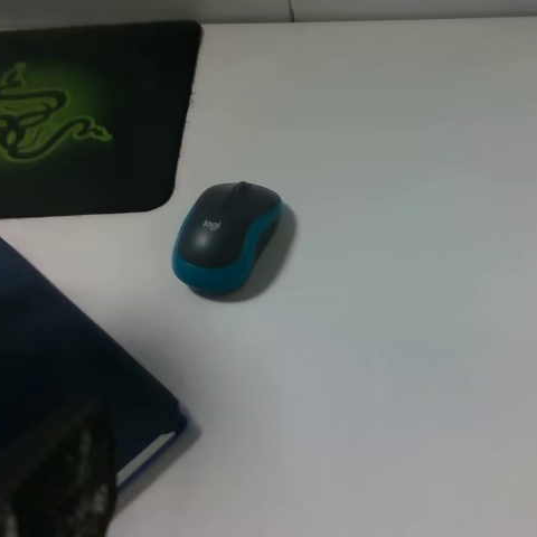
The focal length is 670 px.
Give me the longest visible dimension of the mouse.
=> 0.082m
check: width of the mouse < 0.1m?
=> yes
